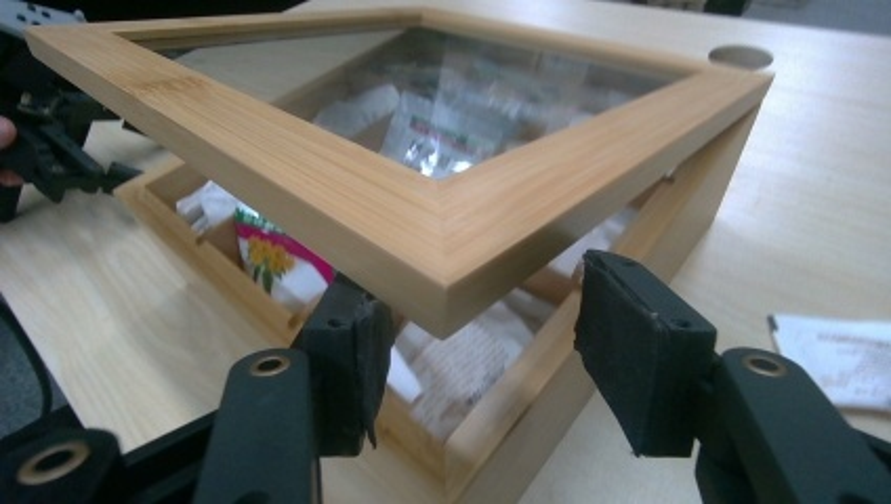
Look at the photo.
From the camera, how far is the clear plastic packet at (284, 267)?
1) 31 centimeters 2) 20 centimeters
2
